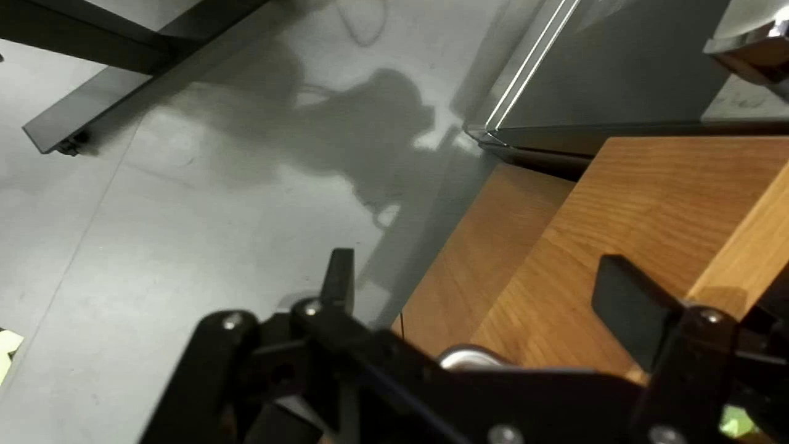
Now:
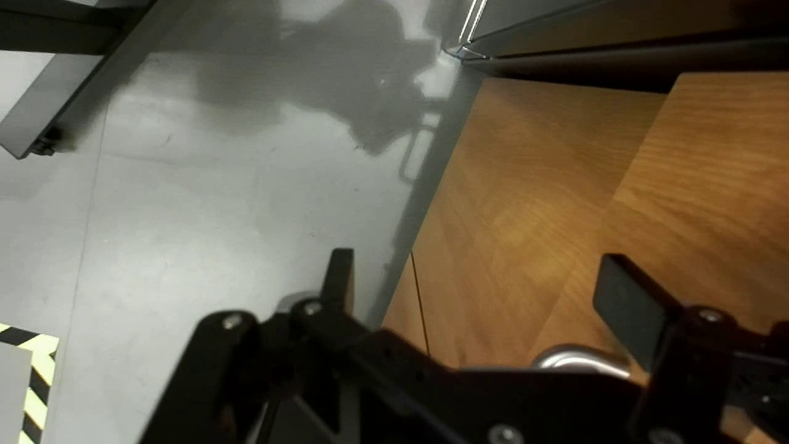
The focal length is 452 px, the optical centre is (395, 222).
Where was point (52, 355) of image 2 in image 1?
[10, 354]
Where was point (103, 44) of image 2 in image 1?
[155, 65]
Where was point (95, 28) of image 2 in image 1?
[154, 52]
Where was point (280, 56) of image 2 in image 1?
[313, 108]
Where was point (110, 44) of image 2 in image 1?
[162, 67]
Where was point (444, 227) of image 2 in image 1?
[440, 293]
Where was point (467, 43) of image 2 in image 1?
[493, 130]
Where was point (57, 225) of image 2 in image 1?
[57, 223]
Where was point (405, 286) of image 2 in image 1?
hidden
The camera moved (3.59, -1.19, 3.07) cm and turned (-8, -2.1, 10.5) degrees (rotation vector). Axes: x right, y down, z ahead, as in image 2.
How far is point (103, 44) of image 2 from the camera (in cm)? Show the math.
Match in image 1: (155, 65)
Lens distortion: small
Without the rotation = (155, 65) rotated by (8, 2.1, -10.5) degrees = (133, 42)
Parallax in x = 133 - 103 = 30 px
Pixels from centre = 133 - 395 = -262 px
Depth = (focal length * move right - pixels from centre * move ahead) / parallax = (452 * 3.59 - (-262) * 3.07) / 30 = (1622.68 - (-804.34)) / 30 = 2427.02 / 30 = 80.9 cm
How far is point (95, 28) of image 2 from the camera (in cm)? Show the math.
Match in image 1: (154, 52)
Lens distortion: small
Without the rotation = (154, 52) rotated by (8, 2.1, -10.5) degrees = (128, 29)
Parallax in x = 128 - 95 = 33 px
Pixels from centre = 128 - 395 = -267 px
Depth = (focal length * move right - pixels from centre * move ahead) / parallax = (452 * 3.59 - (-267) * 3.07) / 33 = (1622.68 - (-819.69)) / 33 = 2442.37 / 33 = 74.0 cm
